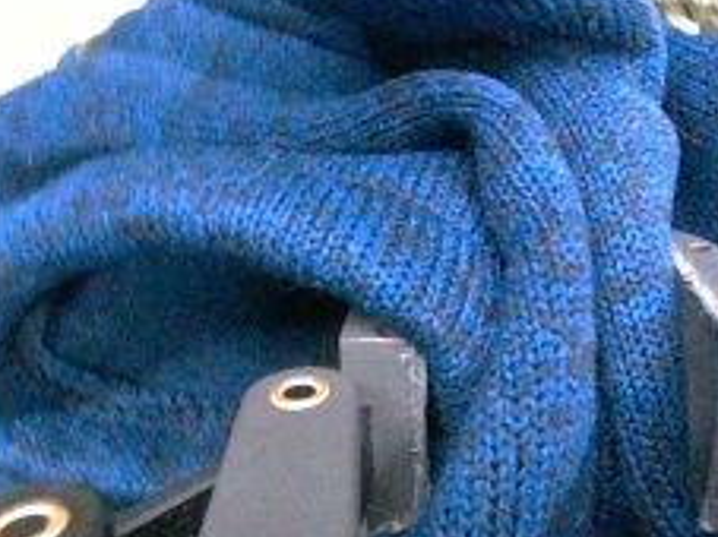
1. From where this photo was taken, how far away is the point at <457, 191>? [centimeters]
8.5 cm.
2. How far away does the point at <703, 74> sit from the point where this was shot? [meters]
0.118 m.
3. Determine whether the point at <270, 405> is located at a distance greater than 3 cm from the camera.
Yes.
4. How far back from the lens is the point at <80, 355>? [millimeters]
104 mm.
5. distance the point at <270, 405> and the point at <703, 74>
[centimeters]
9.9 cm.
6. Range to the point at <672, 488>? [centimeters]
7.7 cm.
